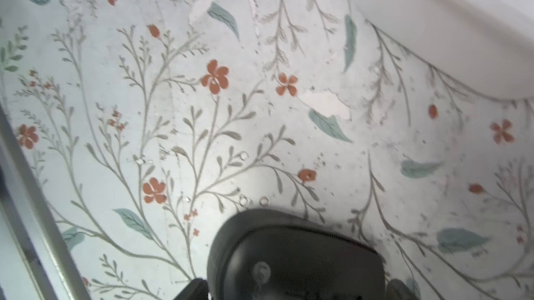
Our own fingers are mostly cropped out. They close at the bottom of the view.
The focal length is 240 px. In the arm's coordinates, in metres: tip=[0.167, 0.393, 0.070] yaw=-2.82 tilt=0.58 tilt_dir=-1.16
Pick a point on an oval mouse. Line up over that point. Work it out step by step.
Oval mouse: pixel (291, 256)
Going straight down, the gripper lands at: (300, 275)
Offset right in the image: about -0.006 m
Offset up in the image: about 0.008 m
Image right, in the arm's axes = (cos(yaw), sin(yaw)) = (cos(-2.82), sin(-2.82)) = (-0.949, -0.316)
Image up, in the arm's axes = (-sin(yaw), cos(yaw)) = (0.316, -0.949)
Move = offset right * image right + offset up * image up = -0.006 * (-0.949, -0.316) + 0.008 * (0.316, -0.949) = (0.008, -0.006) m
Goal = tip + move = (0.167, 0.393) + (0.008, -0.006) = (0.175, 0.387) m
Distance to move = sqrt(0.008^2 + (-0.006)^2) = 0.010 m
Lined up to begin with (within 0.02 m)? 0.010 < 0.02, so yes
